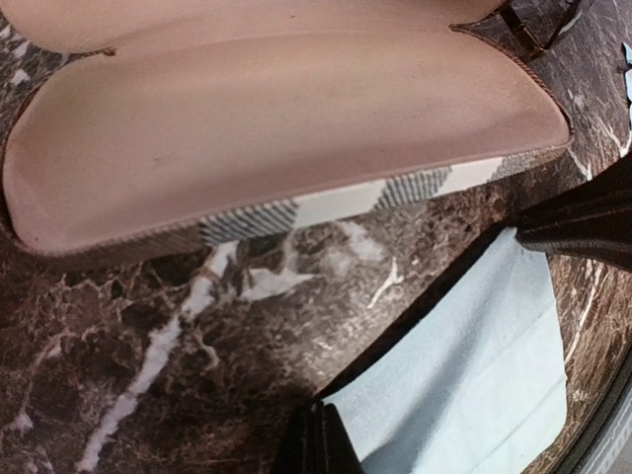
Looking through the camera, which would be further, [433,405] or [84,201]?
[433,405]

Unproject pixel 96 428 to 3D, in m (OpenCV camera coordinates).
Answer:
(-0.065, 0.058, 0.078)

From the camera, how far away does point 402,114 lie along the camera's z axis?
0.092m

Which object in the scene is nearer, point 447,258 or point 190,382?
point 190,382

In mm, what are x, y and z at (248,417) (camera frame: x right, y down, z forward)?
(-18, 54, 91)

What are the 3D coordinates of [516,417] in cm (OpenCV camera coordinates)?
(10.0, 8.6, 12.5)

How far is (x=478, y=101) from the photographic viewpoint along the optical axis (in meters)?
0.099

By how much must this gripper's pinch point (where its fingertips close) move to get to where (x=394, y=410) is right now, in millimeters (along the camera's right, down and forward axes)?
(28, 6, 13)

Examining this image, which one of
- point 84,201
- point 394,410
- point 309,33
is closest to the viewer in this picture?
point 84,201

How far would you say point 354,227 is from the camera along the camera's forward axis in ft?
0.328

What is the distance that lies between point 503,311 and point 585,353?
0.294 feet

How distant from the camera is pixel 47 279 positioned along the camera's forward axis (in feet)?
0.249

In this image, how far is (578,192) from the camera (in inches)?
3.58

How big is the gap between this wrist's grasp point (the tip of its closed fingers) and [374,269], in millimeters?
49

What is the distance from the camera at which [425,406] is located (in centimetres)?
10.9

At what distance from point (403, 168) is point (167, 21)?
0.070 m

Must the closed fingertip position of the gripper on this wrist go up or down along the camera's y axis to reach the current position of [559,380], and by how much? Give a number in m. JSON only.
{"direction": "down", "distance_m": 0.021}

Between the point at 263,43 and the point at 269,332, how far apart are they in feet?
0.264

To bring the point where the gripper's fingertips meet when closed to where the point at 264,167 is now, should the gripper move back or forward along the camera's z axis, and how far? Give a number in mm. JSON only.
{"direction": "back", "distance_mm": 20}

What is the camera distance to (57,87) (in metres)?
0.063

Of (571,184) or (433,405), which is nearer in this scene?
(433,405)

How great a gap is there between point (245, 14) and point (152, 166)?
4.7 centimetres

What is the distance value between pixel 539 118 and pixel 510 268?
0.059m

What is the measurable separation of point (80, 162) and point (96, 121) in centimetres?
1.3

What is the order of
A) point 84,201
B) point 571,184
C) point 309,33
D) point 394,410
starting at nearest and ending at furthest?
point 84,201, point 309,33, point 394,410, point 571,184

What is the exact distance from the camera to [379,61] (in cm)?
9.8

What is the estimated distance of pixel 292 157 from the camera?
7.5cm
